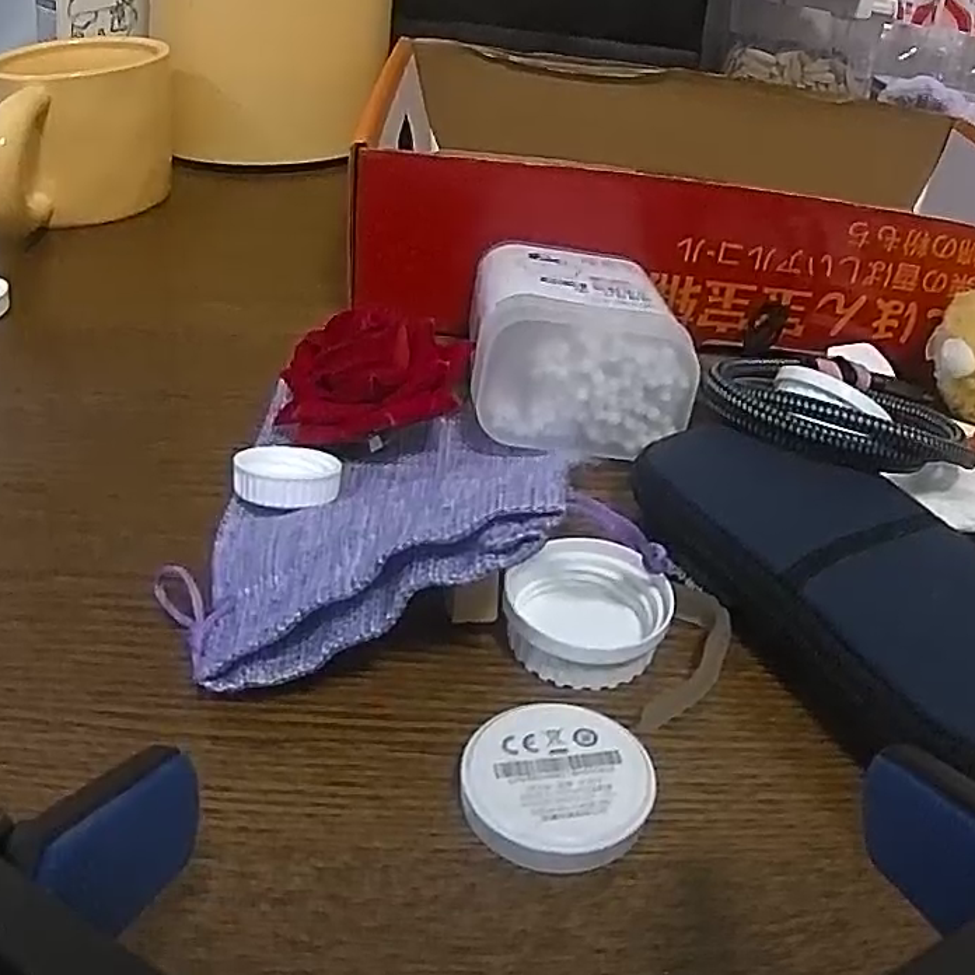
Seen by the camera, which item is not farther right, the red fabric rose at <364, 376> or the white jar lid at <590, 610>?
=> the red fabric rose
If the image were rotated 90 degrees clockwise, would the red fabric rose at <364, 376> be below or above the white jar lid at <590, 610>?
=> above
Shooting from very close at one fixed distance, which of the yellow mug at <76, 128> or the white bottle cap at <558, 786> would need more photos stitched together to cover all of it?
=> the yellow mug
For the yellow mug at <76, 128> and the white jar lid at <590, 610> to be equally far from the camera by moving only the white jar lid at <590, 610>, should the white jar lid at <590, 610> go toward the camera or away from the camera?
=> away from the camera
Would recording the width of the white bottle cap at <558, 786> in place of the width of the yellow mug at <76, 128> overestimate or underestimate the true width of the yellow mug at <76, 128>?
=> underestimate
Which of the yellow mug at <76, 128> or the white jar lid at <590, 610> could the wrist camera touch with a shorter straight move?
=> the white jar lid
